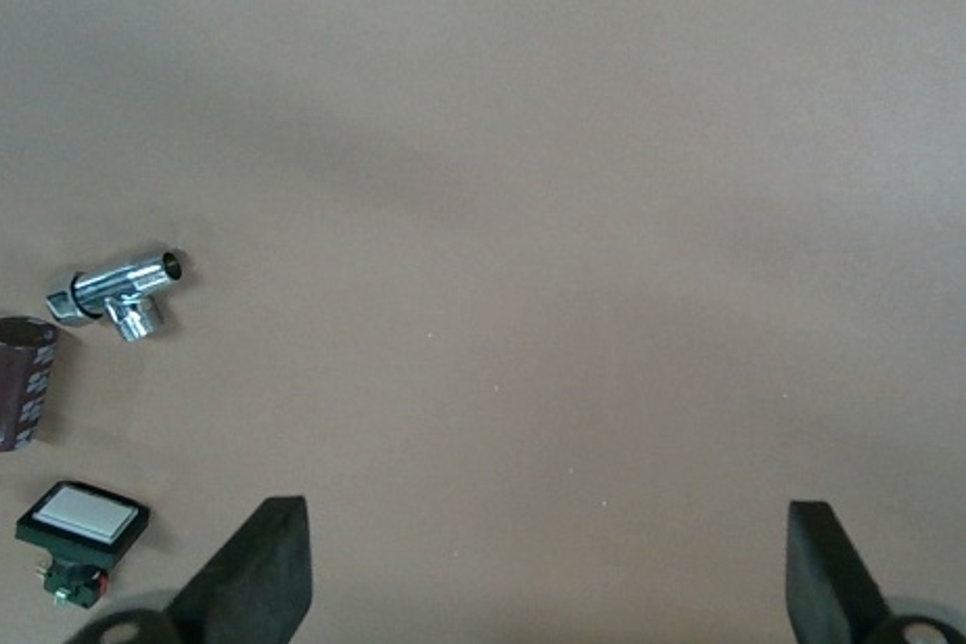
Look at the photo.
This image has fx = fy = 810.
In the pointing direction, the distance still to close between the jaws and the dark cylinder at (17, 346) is 217 mm.
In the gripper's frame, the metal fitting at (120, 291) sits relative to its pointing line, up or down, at 18 mm up.
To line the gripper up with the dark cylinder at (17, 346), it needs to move 266 mm left.
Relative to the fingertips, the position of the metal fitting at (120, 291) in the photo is higher.
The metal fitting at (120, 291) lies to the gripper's left.
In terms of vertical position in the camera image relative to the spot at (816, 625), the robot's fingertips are further up.
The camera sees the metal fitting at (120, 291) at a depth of 379 mm.
